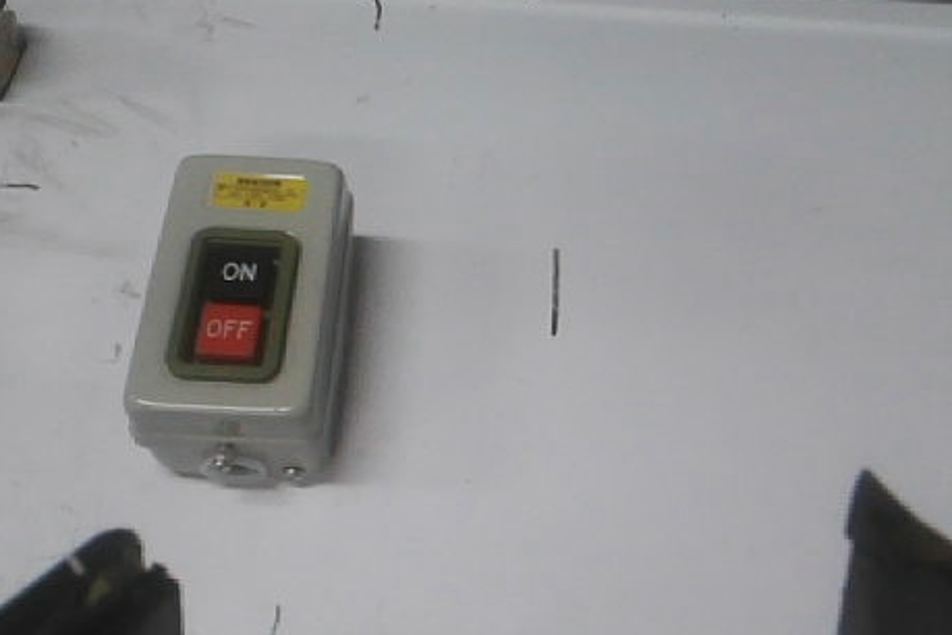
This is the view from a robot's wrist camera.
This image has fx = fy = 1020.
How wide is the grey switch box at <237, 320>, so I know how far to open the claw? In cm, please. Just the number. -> 6.2
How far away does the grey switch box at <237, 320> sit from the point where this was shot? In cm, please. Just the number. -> 30.6
